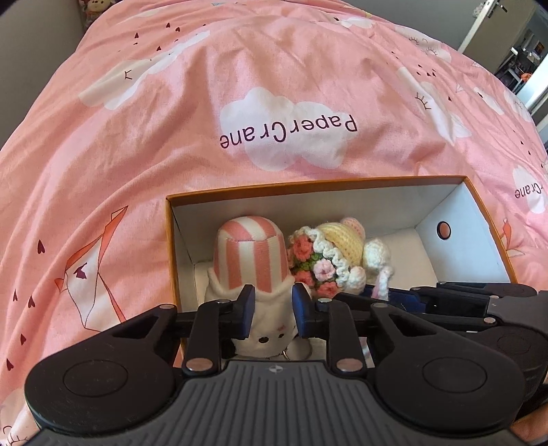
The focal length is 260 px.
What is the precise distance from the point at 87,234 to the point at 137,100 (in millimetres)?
174

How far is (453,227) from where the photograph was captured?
0.834 feet

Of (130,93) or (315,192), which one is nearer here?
(315,192)

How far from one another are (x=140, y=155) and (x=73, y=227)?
0.359ft

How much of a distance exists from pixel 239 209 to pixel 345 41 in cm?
36.3

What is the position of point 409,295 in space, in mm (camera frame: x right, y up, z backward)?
(97, -47, -162)

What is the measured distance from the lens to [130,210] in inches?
9.21

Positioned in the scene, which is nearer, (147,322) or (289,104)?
(147,322)

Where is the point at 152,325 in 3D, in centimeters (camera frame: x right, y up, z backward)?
(-4.6, -3.6, -8.3)

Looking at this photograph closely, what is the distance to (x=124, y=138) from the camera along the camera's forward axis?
246 millimetres

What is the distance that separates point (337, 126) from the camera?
0.939 feet

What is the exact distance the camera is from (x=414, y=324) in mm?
77

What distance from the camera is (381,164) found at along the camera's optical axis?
30.6 cm

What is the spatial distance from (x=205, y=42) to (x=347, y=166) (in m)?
0.256

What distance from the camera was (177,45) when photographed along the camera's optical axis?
318mm

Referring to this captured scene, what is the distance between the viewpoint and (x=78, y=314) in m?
0.181

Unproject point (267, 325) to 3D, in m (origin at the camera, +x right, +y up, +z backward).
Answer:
(-0.005, -0.069, -0.175)

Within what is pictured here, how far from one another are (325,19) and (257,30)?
1.052 ft

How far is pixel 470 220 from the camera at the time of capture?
0.226 metres

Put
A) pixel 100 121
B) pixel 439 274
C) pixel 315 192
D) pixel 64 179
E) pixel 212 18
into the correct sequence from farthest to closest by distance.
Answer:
1. pixel 212 18
2. pixel 439 274
3. pixel 100 121
4. pixel 64 179
5. pixel 315 192

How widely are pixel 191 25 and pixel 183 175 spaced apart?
39.5 centimetres

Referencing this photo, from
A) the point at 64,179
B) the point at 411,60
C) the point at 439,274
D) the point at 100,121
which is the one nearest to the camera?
the point at 64,179

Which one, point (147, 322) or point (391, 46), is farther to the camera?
point (391, 46)
